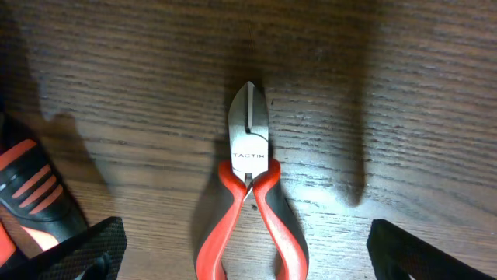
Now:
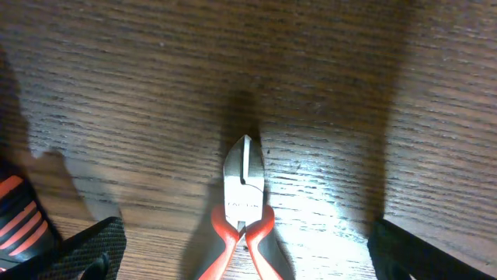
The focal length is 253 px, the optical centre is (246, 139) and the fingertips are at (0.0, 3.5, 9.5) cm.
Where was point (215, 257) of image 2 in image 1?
[223, 213]
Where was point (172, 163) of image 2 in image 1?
[178, 120]
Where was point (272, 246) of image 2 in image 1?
[279, 199]
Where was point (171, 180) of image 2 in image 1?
[178, 138]
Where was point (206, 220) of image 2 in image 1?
[214, 179]
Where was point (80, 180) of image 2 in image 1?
[91, 142]
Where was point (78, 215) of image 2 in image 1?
[90, 179]
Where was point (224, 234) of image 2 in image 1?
[231, 186]
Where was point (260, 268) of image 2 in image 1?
[269, 222]
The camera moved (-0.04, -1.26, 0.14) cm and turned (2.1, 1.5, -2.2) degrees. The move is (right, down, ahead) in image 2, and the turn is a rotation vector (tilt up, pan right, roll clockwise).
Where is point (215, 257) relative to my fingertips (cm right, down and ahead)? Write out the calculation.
Match in image 1: (223, 213)
Lens distortion: small
Corrected for the turn = (223, 213) rotated by (-2.1, -1.5, 2.2) degrees = (213, 222)
Disparity in y = 222 - 257 = -35 px
Pixels from centre = 222 - 139 = 83 px
Depth = (focal length × move down - pixels from centre × move ahead) / disparity = (253 × (-1.26) - 83 × 0.14) / (-35) = (-318.78 - 11.62) / (-35) = -330.4 / (-35) = 9.4 cm
Right of the camera = (x - centre x) × depth / focal length = (215 - 246) × 9.4 / 253 = -1.2 cm
Down from the camera = (y - centre y) × depth / focal length = (257 - 139) × 9.4 / 253 = 4.4 cm
From the fingertips = (right, down, depth) - fingertips = (-1.2, 4.4, 9.4) - (0.0, 3.5, 9.5) = (-1.2, 0.9, -0.1) cm
If I closed now, would that point be between the fingertips? yes
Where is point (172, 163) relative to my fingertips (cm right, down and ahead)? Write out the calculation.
Match in image 1: (178, 120)
Lens distortion: small
Corrected for the turn = (178, 120) rotated by (-2.1, -1.5, 2.2) degrees = (172, 126)
Disparity in y = 126 - 163 = -37 px
Pixels from centre = 126 - 139 = -13 px
Depth = (focal length × move down - pixels from centre × move ahead) / disparity = (253 × (-1.26) - (-13) × 0.14) / (-37) = (-318.78 - (-1.82)) / (-37) = -316.96 / (-37) = 8.6 cm
Right of the camera = (x - centre x) × depth / focal length = (172 - 246) × 8.6 / 253 = -2.5 cm
Down from the camera = (y - centre y) × depth / focal length = (163 - 139) × 8.6 / 253 = 0.8 cm
From the fingertips = (right, down, depth) - fingertips = (-2.5, 0.8, 8.6) - (0.0, 3.5, 9.5) = (-2.5, -2.7, -0.9) cm
If I closed now, would that point be between the fingertips? no
